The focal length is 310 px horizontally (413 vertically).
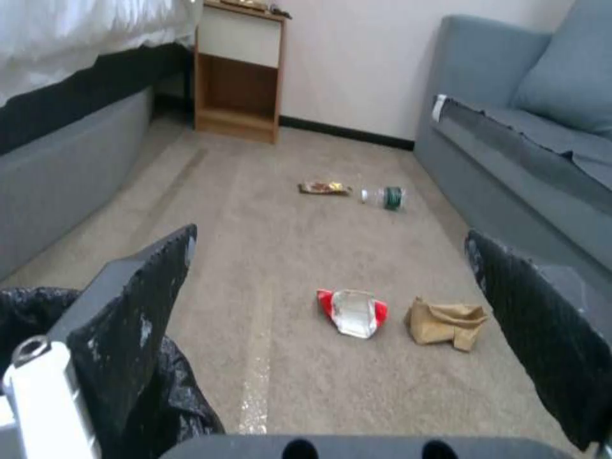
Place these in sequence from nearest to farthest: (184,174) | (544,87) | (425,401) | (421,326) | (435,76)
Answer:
(425,401)
(421,326)
(184,174)
(544,87)
(435,76)

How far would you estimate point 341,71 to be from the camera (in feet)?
5.667

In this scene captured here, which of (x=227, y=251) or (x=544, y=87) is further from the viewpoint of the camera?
(x=544, y=87)

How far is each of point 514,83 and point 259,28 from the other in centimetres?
127.7

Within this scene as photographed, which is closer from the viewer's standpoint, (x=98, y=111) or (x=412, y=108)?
(x=98, y=111)

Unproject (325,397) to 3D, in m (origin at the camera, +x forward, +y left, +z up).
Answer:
(0.546, -0.031, -0.217)

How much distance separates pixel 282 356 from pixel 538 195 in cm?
75.0

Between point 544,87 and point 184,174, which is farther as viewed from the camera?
point 544,87

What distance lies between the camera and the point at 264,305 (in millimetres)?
693

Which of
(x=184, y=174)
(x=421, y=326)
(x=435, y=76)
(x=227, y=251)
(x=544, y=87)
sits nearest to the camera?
(x=421, y=326)

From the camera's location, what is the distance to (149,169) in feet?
3.603

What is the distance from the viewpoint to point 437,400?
58.2 centimetres

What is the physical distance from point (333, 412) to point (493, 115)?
102.2cm

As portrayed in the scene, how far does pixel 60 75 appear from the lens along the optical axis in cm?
64.1

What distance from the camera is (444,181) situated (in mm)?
1408

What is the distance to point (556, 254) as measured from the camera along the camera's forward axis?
754mm

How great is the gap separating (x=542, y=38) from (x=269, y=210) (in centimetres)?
151.4

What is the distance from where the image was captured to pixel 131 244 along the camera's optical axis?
0.770 meters

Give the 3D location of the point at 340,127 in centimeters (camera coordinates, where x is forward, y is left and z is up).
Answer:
(183.8, -19.5, 47.0)

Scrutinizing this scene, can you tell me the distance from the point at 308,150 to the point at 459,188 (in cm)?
71.1

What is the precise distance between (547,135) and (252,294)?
986mm

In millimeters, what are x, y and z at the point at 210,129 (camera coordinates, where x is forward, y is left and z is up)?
(1519, 479, 382)

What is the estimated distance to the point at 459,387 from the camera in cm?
61.5
